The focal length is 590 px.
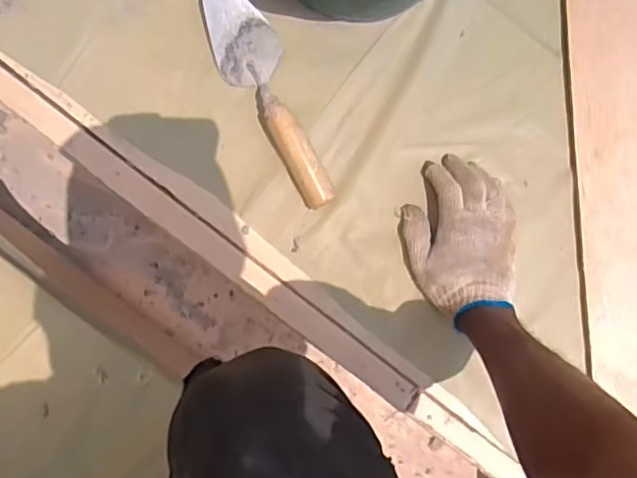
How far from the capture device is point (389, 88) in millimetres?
652

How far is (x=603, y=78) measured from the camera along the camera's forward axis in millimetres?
648

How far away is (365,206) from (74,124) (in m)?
0.33

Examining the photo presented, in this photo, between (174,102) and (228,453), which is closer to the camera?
(228,453)

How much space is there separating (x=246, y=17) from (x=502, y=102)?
11.75 inches

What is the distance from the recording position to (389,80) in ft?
2.13

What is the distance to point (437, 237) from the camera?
0.62 metres

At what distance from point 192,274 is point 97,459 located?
0.31 m

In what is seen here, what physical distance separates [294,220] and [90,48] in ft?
0.95

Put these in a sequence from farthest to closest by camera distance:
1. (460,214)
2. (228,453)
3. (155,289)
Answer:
1. (155,289)
2. (460,214)
3. (228,453)

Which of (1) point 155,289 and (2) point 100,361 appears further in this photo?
(1) point 155,289

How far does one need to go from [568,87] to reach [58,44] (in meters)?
0.56

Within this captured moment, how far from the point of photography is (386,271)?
649 millimetres

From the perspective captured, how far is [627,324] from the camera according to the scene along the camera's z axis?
2.095ft

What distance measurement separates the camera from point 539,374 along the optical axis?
0.45m

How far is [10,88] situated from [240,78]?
250mm

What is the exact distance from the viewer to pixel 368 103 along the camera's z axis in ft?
2.14

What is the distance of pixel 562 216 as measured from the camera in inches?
25.63

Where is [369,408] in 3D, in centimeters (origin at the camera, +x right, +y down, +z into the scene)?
(7.4, 24.7, 86.8)

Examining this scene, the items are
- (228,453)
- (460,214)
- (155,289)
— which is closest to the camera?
(228,453)

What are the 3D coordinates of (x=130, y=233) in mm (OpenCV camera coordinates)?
(-276, -9, 865)

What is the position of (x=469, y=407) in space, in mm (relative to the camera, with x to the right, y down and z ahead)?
(166, 184, 649)

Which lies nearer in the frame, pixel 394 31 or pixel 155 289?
pixel 394 31
